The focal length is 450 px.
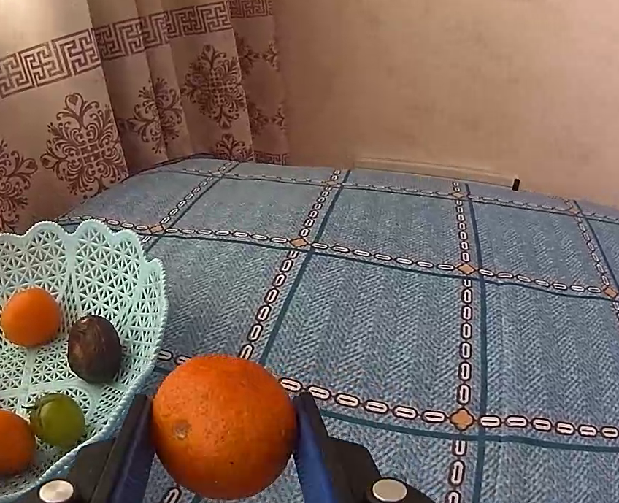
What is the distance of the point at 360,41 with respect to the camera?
37.18 inches

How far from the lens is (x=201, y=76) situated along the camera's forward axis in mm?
685

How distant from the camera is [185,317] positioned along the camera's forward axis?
27.7 centimetres

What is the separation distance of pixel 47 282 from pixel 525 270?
354mm

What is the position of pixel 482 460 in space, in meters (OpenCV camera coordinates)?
(0.090, 0.099, 0.195)

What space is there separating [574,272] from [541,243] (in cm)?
4.3

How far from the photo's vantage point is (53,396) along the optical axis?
190 millimetres

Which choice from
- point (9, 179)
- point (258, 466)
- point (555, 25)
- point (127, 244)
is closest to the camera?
point (258, 466)

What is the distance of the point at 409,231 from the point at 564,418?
19.8cm

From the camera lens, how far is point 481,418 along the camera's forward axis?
0.216 meters

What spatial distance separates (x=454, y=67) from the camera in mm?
922

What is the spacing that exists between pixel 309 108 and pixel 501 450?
38.37 inches

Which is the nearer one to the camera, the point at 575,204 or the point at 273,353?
the point at 273,353

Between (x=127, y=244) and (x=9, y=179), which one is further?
(x=9, y=179)

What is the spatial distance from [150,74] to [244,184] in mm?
263

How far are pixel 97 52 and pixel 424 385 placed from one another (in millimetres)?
475

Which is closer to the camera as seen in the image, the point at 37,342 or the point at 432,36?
the point at 37,342

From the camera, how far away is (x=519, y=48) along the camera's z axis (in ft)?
2.796

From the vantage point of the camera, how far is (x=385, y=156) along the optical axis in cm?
108.1

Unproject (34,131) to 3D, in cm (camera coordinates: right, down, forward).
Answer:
(-31.8, -15.3, 45.1)

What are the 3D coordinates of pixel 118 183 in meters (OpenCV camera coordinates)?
(-0.214, -0.081, 0.476)

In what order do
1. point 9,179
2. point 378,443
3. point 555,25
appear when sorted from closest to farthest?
point 378,443
point 9,179
point 555,25

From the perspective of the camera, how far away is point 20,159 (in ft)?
1.511
